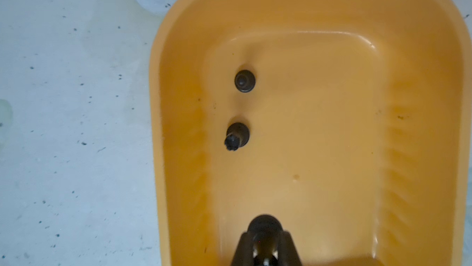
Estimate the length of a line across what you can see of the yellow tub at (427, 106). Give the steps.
Real span: about 16.3 cm
Opposite edges: (153, 137), (469, 137)
Span in pixels = 469 - 153 = 316 px
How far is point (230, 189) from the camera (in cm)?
18.9
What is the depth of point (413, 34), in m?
0.140
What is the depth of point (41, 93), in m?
0.186
